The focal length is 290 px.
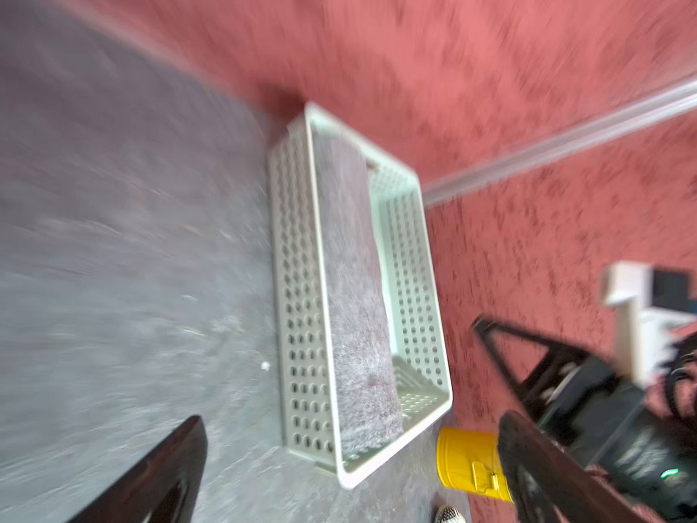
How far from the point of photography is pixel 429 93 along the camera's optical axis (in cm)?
40.2

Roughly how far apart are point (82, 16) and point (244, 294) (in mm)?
250

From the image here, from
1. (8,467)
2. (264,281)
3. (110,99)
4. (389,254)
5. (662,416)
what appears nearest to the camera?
(8,467)

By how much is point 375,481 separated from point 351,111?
475mm

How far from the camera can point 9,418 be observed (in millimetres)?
172

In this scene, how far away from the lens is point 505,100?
17.34 inches

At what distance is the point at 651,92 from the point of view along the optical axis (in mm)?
467

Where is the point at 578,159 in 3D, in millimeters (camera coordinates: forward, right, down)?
(564, 446, -185)

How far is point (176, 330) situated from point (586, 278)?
2.177ft

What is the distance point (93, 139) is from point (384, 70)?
0.30 metres

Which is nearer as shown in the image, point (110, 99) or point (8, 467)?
point (8, 467)

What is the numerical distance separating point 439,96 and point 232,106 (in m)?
0.27

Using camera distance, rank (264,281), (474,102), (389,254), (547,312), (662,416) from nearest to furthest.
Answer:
1. (662,416)
2. (264,281)
3. (474,102)
4. (389,254)
5. (547,312)

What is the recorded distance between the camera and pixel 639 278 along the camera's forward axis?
0.22 meters

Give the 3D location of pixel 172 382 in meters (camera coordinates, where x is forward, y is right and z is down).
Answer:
(0.237, -0.140, 0.090)

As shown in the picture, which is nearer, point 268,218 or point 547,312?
point 268,218

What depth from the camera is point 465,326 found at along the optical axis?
68.8 cm

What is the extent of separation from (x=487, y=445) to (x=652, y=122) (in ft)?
1.94

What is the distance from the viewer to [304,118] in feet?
0.98

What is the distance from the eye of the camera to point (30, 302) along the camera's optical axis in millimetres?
187

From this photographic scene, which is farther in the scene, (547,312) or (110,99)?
(547,312)

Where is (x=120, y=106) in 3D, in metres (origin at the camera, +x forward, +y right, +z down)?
(0.248, -0.190, -0.121)

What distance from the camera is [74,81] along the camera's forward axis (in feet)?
0.75
